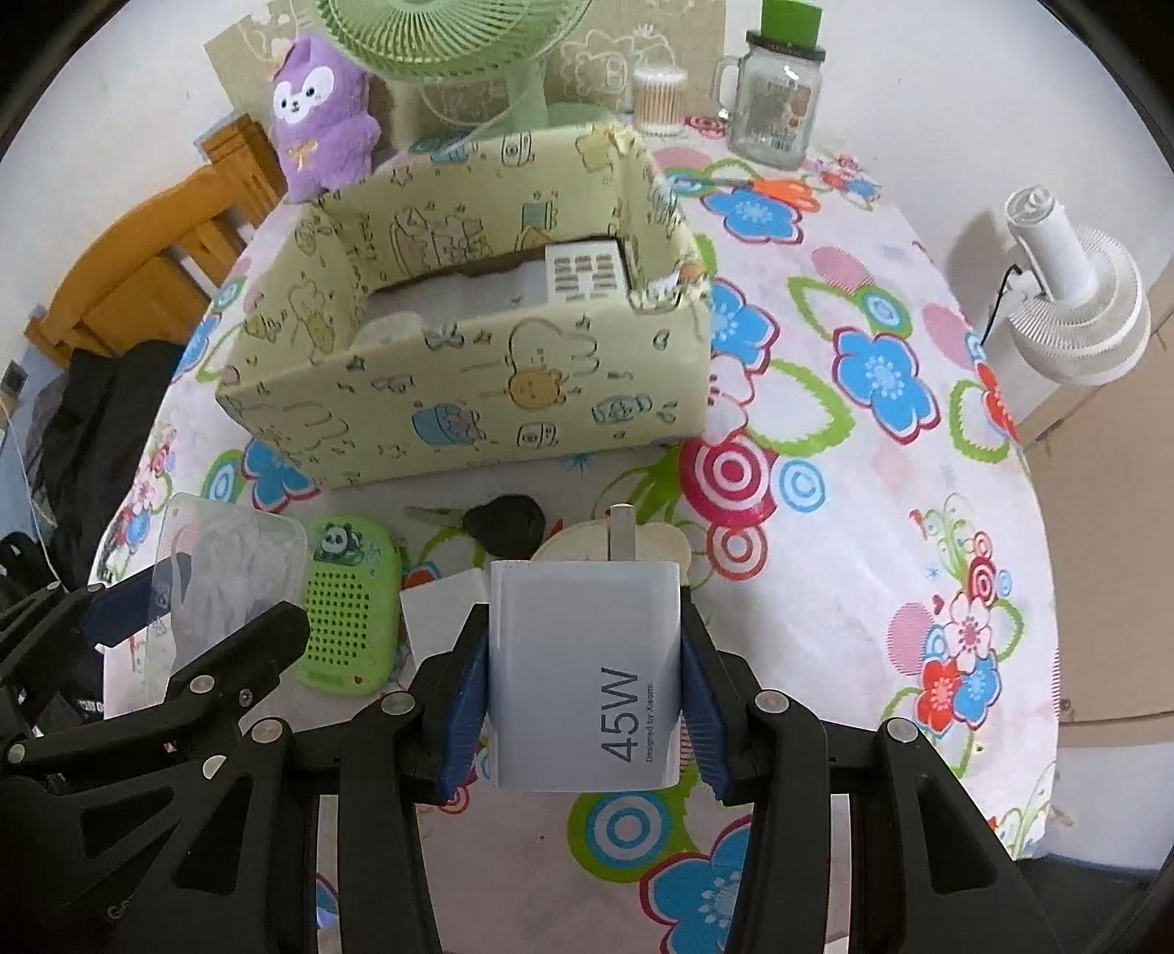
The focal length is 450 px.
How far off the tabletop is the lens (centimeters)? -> 19.7 cm.
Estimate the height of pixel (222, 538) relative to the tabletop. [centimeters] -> 9.8 cm.
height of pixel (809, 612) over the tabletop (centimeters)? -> 0.0 cm.
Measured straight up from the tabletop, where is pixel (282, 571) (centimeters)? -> 9.2 cm.
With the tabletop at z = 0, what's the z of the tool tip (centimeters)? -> 6.4 cm.
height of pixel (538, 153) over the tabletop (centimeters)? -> 8.8 cm.
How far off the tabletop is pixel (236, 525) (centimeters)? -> 9.7 cm.
